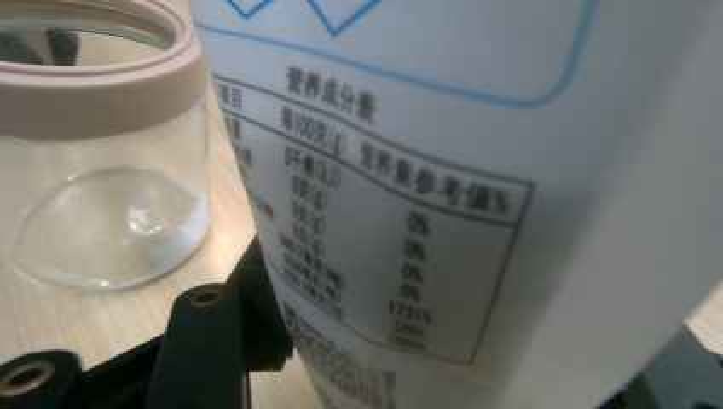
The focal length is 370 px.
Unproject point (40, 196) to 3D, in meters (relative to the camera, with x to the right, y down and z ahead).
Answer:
(-0.099, -0.002, 0.113)

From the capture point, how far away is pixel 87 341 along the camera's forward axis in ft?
0.448

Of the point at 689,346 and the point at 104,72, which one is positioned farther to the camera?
the point at 104,72

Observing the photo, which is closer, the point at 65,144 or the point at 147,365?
the point at 147,365

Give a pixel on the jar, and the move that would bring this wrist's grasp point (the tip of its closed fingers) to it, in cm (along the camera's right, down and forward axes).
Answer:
[103, 171], offset (-8.9, -1.7, 0.2)

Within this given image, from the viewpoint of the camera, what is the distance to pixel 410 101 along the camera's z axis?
0.041m

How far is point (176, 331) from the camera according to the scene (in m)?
0.067

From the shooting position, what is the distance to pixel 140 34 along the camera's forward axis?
13.7 cm

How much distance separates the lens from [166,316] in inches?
5.91

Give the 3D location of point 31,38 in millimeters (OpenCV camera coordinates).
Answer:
(-120, -60, 134)

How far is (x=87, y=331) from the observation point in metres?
0.139

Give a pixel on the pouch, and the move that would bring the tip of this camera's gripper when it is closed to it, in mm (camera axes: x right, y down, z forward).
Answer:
(444, 212), offset (1, -6, -68)

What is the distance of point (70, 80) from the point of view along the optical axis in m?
0.093

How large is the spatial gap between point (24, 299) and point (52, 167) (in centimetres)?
7.2

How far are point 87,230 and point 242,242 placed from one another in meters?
0.068

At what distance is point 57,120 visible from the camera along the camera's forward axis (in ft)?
0.310

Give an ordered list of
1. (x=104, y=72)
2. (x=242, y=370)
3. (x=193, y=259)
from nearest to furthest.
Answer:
(x=242, y=370)
(x=104, y=72)
(x=193, y=259)

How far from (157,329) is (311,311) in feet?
0.365

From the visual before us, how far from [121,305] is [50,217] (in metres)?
0.046
